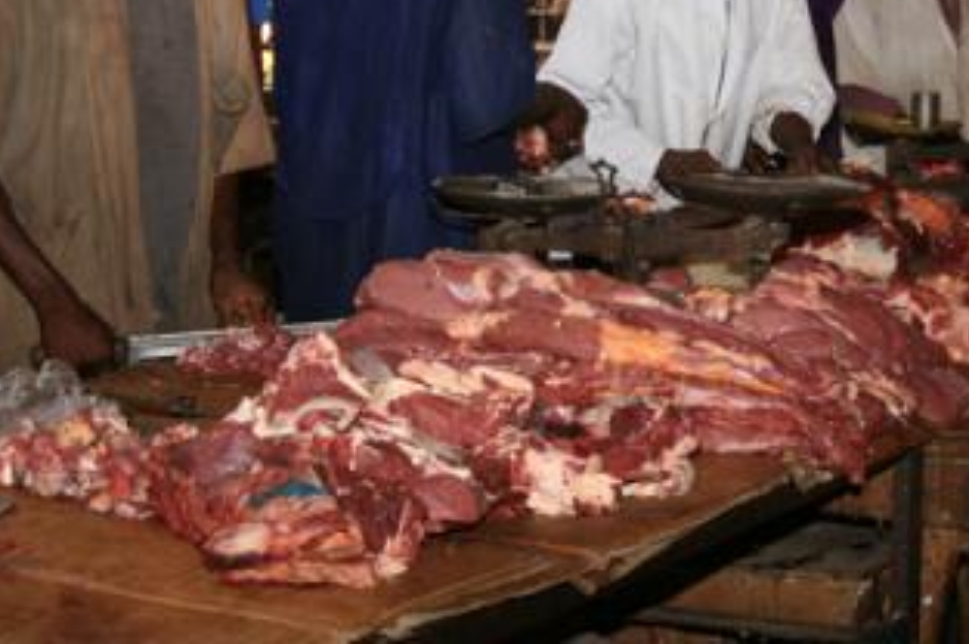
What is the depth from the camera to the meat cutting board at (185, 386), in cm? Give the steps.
Edges: (87, 382), (264, 382)
Actual span across the line of sight ~ 32.9 cm
Apparent span = 264 - 87 = 177 px
Focal length ~ 2210 px
Depth = focal length * actual span / apparent span = 2210 * 32.9 / 177 = 410.8 cm
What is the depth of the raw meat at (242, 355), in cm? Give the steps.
Edges: (179, 354), (287, 354)
Actual span across the line of sight ~ 20.8 cm
Apparent span = 287 - 179 = 108 px
Depth = focal length * actual span / apparent span = 2210 * 20.8 / 108 = 425.6 cm
